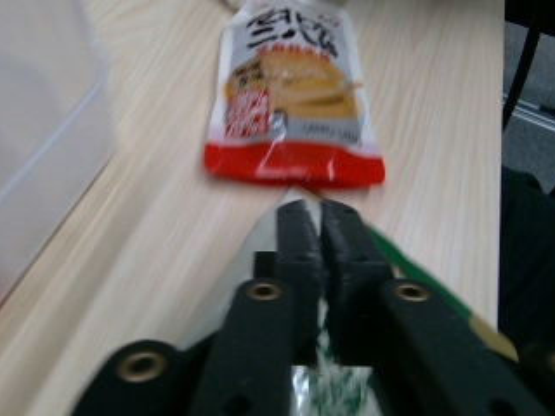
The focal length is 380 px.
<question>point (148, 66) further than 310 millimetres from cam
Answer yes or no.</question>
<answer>No.</answer>
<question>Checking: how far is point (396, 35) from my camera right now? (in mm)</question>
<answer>271</answer>
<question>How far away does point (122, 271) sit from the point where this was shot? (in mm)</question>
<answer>161</answer>
